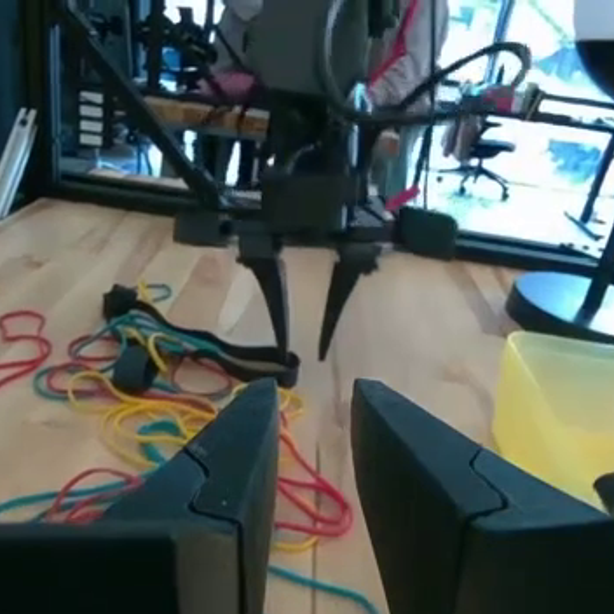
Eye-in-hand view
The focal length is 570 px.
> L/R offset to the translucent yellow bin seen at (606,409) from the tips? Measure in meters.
0.224 meters right
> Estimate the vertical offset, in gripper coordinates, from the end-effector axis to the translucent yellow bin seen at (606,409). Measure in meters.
0.148 meters down
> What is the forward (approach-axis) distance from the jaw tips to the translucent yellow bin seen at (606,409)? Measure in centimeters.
25.2 centimeters
